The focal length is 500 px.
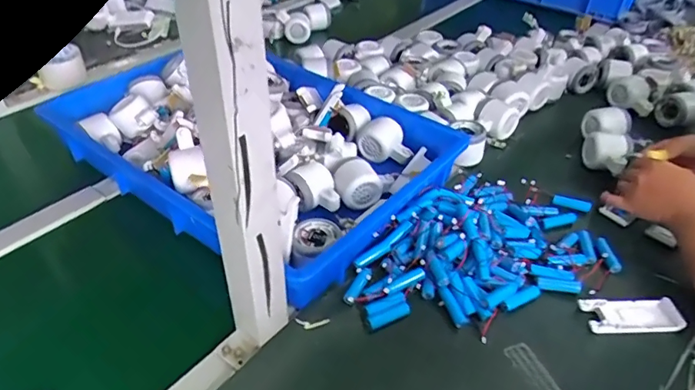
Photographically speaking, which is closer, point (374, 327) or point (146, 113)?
point (374, 327)

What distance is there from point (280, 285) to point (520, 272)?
0.291 meters

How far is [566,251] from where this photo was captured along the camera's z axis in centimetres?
61.8

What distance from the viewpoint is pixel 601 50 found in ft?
3.680

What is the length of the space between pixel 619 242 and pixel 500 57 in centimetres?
49.4

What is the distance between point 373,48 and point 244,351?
2.385 ft

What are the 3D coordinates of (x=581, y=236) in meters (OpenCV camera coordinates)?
(0.305, 0.054, 0.648)

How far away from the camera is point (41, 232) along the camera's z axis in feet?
2.270

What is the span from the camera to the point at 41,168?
3.176ft

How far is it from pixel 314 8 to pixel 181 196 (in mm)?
817

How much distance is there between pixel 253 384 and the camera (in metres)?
0.484

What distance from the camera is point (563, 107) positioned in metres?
0.947

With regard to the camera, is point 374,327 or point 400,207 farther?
point 400,207

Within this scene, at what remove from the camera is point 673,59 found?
968mm

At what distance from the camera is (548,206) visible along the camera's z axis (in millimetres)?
690

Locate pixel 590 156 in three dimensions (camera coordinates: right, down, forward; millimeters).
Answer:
(374, -59, 765)

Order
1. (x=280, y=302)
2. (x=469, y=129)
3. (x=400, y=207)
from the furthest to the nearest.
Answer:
(x=469, y=129) → (x=400, y=207) → (x=280, y=302)

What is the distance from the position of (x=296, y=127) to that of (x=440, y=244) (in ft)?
1.028

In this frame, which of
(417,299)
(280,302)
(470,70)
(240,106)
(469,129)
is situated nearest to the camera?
(240,106)

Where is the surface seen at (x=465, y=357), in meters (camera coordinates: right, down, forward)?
(0.123, 0.170, 0.519)

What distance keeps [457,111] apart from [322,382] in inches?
20.37

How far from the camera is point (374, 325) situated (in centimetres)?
53.3

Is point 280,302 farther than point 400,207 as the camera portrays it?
No
